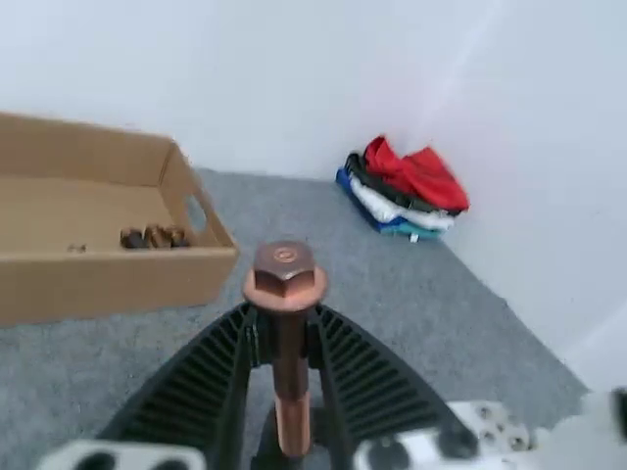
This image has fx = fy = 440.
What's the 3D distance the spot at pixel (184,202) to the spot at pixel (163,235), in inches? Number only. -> 1.9
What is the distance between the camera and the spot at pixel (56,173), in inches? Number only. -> 17.5
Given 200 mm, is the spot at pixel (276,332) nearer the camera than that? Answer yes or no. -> yes
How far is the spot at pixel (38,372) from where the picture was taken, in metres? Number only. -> 0.298
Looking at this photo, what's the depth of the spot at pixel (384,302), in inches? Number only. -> 21.6
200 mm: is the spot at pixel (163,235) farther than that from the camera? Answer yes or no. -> yes
